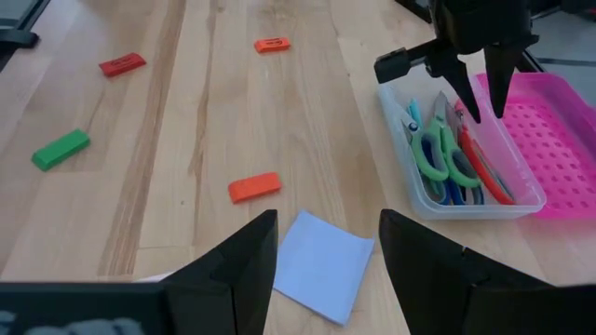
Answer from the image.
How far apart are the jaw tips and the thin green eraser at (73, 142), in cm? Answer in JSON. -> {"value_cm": 30.2}
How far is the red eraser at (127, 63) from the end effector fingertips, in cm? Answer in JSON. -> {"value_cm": 37.2}
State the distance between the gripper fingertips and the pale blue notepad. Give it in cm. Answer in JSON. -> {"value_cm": 16.8}
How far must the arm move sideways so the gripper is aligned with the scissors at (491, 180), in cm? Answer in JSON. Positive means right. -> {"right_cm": 17.8}
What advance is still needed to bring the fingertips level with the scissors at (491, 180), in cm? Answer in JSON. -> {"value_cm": 17.6}
